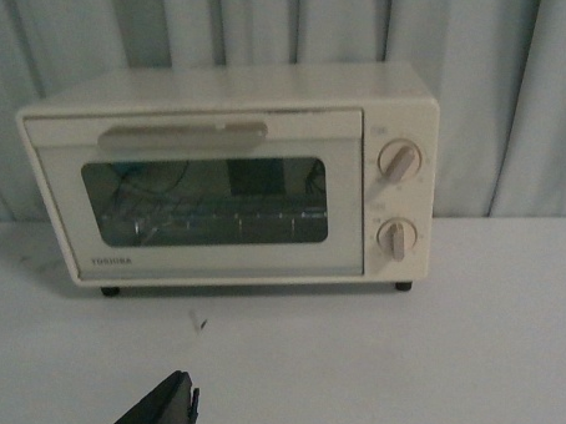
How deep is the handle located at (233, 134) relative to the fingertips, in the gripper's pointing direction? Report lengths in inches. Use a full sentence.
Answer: To be level with the handle located at (233, 134), the gripper must still advance 13.7 in.
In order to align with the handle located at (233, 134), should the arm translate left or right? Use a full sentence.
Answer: For alignment with the handle located at (233, 134), the direction of travel is left.
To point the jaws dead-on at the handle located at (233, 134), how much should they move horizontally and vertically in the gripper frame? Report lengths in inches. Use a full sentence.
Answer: The alignment correction needed for the handle located at (233, 134) in the tool frame is 3.7 in to the left and 1.9 in down.
